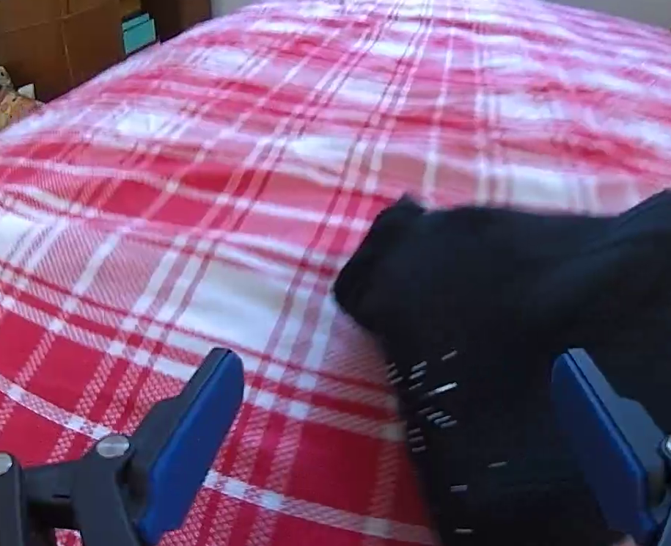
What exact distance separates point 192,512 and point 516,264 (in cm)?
16.6

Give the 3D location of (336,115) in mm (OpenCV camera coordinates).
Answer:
(-1, -135, 371)

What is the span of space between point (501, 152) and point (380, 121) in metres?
0.108

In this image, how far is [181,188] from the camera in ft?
0.910

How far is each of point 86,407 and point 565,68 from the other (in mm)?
663

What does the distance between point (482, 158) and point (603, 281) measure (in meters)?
0.176

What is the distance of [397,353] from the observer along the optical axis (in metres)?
0.162

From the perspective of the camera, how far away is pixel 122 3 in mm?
1549

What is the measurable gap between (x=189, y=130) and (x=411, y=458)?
11.69 inches

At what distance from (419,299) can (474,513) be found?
0.271 ft

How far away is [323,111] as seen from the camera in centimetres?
37.8

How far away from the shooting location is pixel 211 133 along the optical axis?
33.4 centimetres

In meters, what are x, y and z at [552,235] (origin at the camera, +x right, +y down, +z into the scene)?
(0.105, -0.017, 0.199)

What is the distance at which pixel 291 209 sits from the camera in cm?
26.9

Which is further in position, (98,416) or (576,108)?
(576,108)

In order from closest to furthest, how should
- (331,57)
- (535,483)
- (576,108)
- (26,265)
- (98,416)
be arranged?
(535,483), (98,416), (26,265), (576,108), (331,57)

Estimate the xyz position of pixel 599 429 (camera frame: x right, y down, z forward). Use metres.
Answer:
(0.053, 0.034, 0.077)

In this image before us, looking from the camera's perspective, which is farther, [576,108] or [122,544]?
[576,108]

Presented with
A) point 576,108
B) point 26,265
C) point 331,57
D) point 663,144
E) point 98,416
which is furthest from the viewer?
point 331,57

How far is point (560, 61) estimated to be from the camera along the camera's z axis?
56.1 centimetres

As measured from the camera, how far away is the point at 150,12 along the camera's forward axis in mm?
1826

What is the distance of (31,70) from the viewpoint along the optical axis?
52.73 inches

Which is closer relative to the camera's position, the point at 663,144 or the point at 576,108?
the point at 663,144
